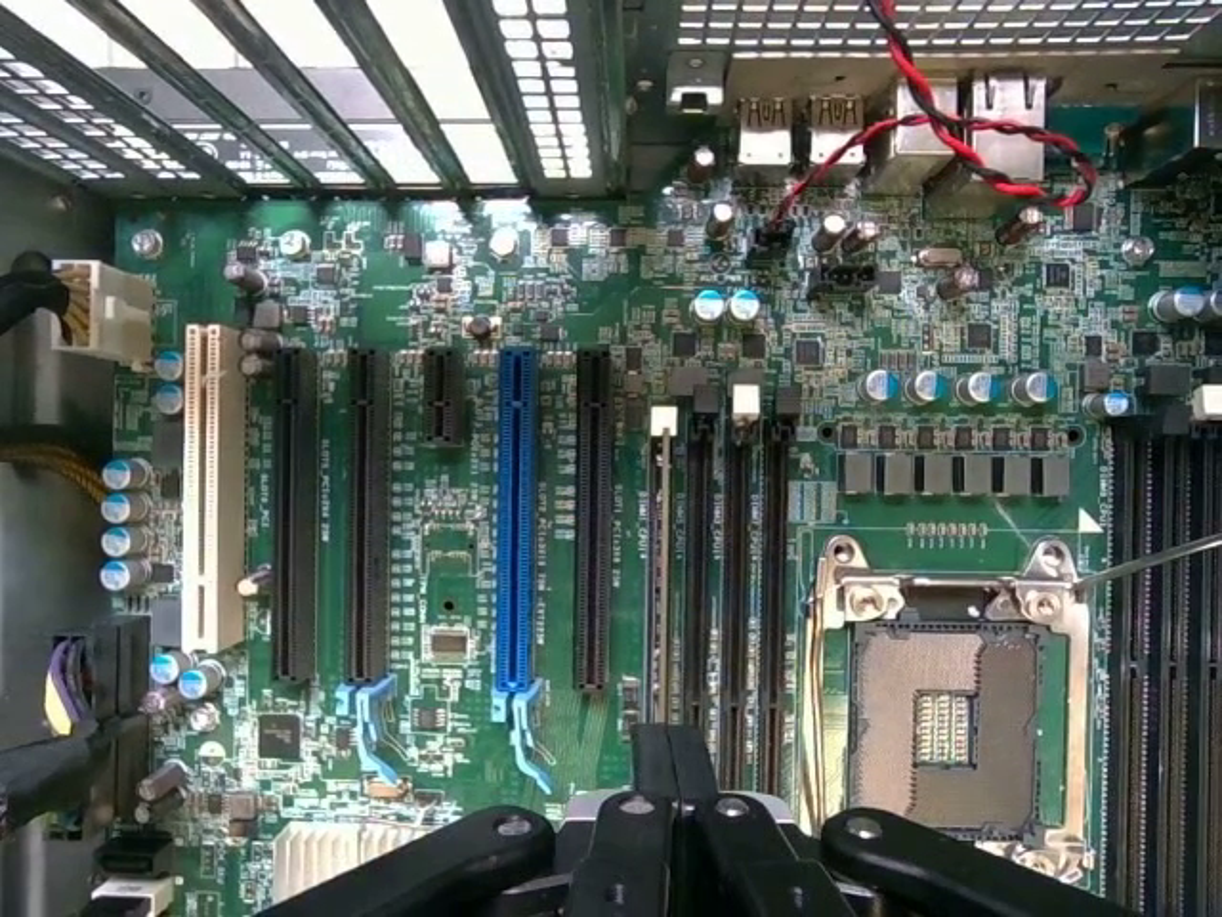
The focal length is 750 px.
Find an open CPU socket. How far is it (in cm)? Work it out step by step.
Pixel: (944, 717)
Edge pixels: (847, 711), (1088, 707)
Apparent span = √((1088 − 847)² + (711 − 707)²) = 241 px
Actual span ≈ 6.5 cm
Depth = focal length × actual span / apparent span = 750 × 6.5 / 241 = 20.2 cm
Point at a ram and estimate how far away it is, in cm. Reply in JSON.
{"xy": [663, 575], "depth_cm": 18.3}
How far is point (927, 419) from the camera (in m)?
0.20
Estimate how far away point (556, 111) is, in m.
0.16
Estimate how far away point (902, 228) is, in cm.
20.3
